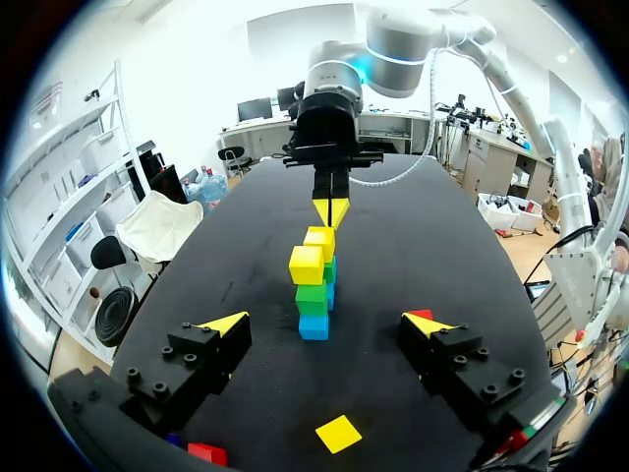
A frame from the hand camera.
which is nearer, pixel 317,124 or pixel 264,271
pixel 317,124
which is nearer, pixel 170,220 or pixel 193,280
pixel 193,280
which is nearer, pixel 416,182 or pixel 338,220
pixel 338,220
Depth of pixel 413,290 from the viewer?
roughly 26.8 cm
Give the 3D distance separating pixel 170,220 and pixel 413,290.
roughly 147.2 cm
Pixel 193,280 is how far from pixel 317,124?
roughly 32.1 cm
